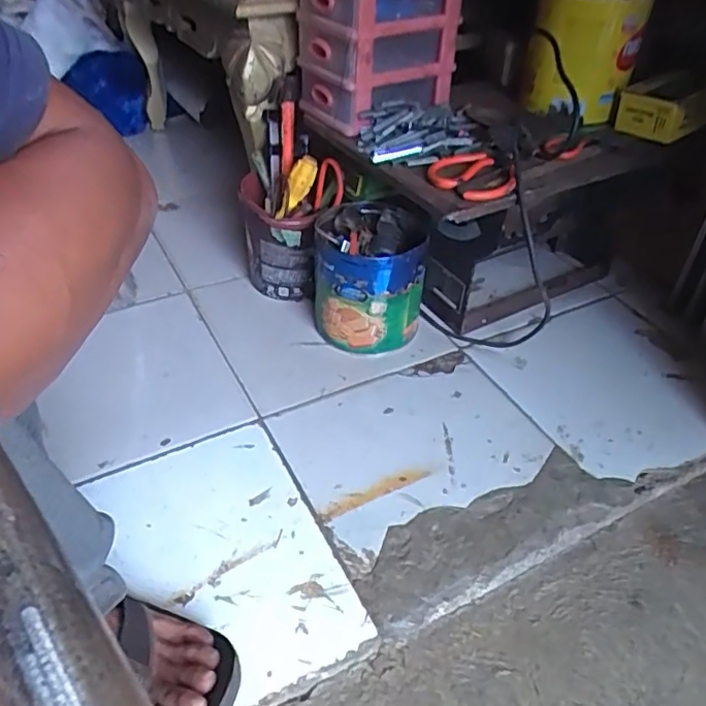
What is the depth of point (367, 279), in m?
0.774
